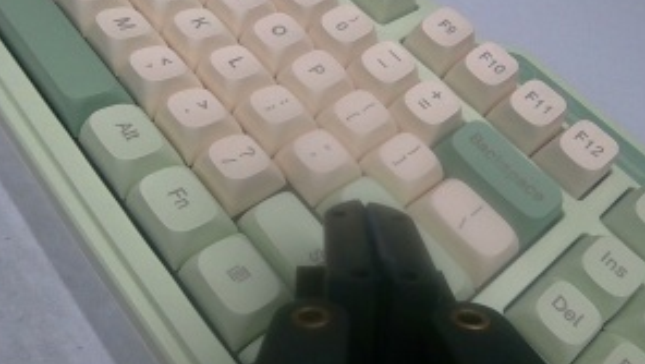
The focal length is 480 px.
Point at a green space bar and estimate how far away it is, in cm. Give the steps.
Pixel: (79, 86)
Opposite edges: (16, 56), (66, 18)
Size in the image = sqrt((66 - 16)**2 + (56 - 18)**2) = 63 px
True size ~ 1.7 cm
Depth = focal length * true size / size in the image = 480 * 1.7 / 63 = 13.0 cm
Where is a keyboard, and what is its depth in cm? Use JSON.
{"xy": [221, 101], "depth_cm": 13.1}
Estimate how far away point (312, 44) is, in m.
0.14
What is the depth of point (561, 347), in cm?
11.0
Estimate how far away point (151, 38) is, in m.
0.13
